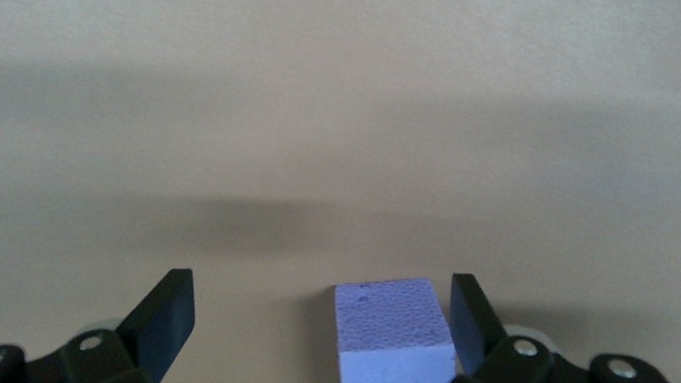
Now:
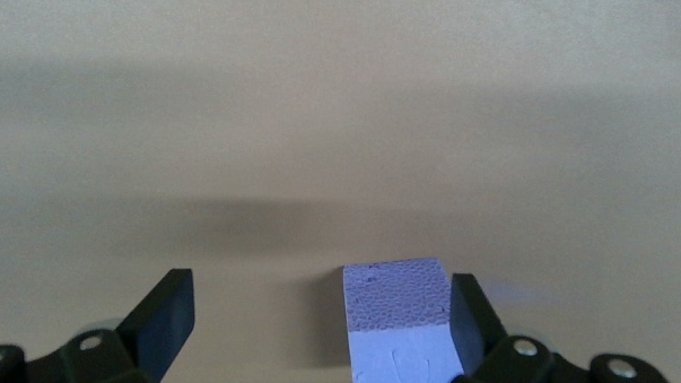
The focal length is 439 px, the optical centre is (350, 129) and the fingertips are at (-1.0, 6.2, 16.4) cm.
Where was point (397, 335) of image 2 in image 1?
[387, 356]
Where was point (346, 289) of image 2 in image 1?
[338, 309]
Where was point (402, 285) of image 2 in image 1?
[393, 305]
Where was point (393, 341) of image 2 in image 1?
[383, 362]
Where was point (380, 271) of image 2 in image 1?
[371, 291]
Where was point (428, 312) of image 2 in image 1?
[417, 333]
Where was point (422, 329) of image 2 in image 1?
[412, 350]
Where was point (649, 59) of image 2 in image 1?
[634, 88]
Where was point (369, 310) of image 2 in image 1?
[360, 330]
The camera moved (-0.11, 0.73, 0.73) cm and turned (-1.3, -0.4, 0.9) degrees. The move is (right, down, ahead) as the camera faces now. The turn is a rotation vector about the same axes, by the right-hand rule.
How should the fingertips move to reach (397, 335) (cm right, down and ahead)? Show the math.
Same point in image 1: (387, 356)
Lens distortion: small
Without the rotation = (387, 356) rotated by (1.3, 0.4, -0.9) degrees = (393, 343)
Disparity in y = 343 - 335 = 8 px, too small to triangulate
Depth: about 20.9 cm
Right of the camera = (x - centre x) * depth / focal length = (397 - 350) * 20.9 / 439 = 2.2 cm
Down from the camera = (y - centre y) * depth / focal length = (335 - 129) * 20.9 / 439 = 9.8 cm
From the fingertips = (right, down, depth) - fingertips = (2.2, 9.8, 20.9) - (-1.0, 6.2, 16.4) = (3.2, 3.6, 4.5) cm
Between the fingers? no
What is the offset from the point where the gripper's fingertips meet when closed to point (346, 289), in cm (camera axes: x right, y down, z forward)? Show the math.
Same point in image 1: (338, 309)
Lens distortion: small
Without the rotation = (338, 309) rotated by (1.3, 0.4, -0.9) degrees = (344, 298)
Disparity in y = 298 - 289 = 9 px, too small to triangulate
Depth: about 24.2 cm
Right of the camera = (x - centre x) * depth / focal length = (346 - 350) * 24.2 / 439 = -0.2 cm
Down from the camera = (y - centre y) * depth / focal length = (289 - 129) * 24.2 / 439 = 8.8 cm
From the fingertips = (right, down, depth) - fingertips = (-0.2, 8.8, 24.2) - (-1.0, 6.2, 16.4) = (0.8, 2.6, 7.8) cm
Between the fingers? no
